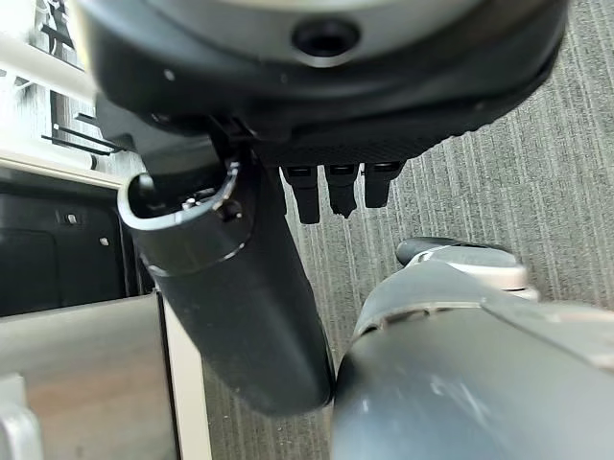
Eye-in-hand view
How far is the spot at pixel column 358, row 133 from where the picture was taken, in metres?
0.062 metres.
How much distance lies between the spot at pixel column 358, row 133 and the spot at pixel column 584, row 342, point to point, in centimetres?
9.9 centimetres.
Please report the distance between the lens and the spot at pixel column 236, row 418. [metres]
0.708 metres.
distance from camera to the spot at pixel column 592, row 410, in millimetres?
72 millimetres.
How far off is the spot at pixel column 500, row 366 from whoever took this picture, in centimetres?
9.0 centimetres.
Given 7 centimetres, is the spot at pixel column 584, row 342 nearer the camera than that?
No.
